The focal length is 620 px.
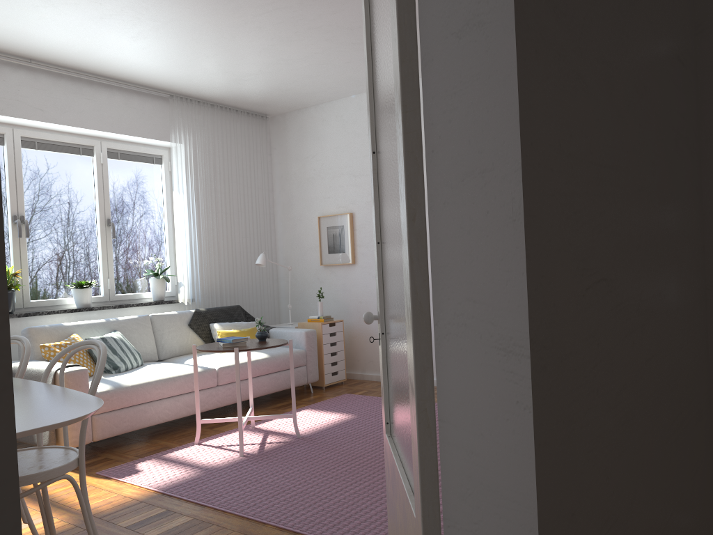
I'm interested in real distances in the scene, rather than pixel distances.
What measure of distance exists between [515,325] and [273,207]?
658 cm

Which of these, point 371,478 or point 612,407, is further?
point 371,478

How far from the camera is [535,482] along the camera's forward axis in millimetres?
569

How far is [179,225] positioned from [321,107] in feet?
6.44

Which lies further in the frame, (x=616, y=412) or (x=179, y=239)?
(x=179, y=239)

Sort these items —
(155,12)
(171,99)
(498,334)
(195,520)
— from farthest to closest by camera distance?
(171,99) → (155,12) → (195,520) → (498,334)

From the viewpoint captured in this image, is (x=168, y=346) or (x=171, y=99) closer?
(x=168, y=346)

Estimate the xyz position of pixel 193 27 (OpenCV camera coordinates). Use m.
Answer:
(-1.15, -1.77, 4.36)

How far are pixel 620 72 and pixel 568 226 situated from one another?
0.34m

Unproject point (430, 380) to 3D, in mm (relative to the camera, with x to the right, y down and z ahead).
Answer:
(76, 104, 629)

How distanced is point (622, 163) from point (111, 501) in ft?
10.4

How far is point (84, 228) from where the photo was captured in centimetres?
547

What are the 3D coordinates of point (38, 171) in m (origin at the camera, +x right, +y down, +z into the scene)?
(-2.66, -0.89, 5.16)

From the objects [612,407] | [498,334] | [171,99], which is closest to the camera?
[498,334]

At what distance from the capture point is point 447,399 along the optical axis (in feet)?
2.04

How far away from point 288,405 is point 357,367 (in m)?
1.26

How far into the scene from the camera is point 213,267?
6194mm

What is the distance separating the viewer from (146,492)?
10.9 feet

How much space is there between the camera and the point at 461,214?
23.7 inches

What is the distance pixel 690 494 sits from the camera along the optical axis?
3.95ft

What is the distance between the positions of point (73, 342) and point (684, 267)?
14.0 ft

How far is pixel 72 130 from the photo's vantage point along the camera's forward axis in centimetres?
527

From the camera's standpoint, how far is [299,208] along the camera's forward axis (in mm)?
6788
